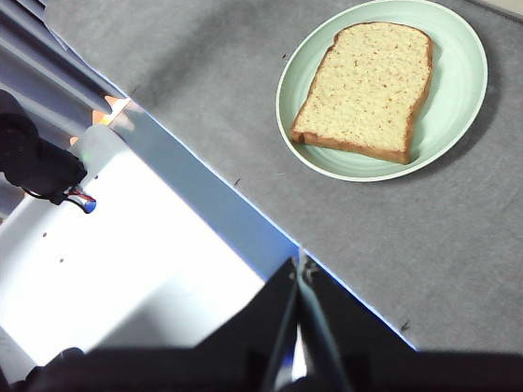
For a person standing where the camera is and facing the same way, which hand, left or right, is farther from the pale mint-green plate at pixel [458, 87]?
Answer:
Left.
Sliding the camera sideways to get the pale mint-green plate at pixel [458, 87] out of the shot quickest, which way should it move, right or left?
Answer:
Left.
